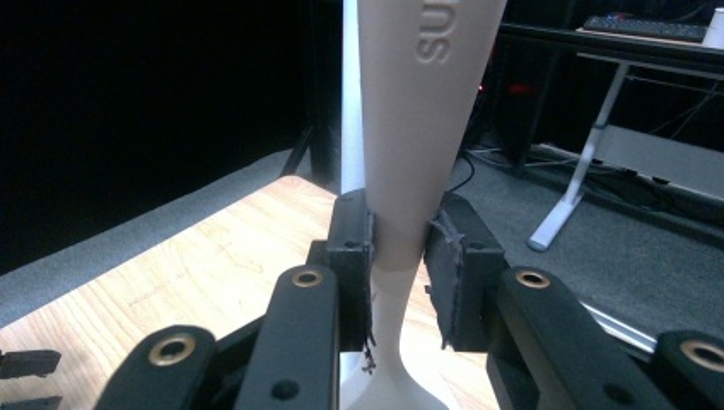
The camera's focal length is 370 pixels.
From the look of it, the surface at (224, 240) is 0.556 m from the camera.
The distance from the camera to the surface at (559, 55) comes out to 1.499 m.
Along the camera's viewing axis, the pale handle located at (410, 128) is 0.070 m out.
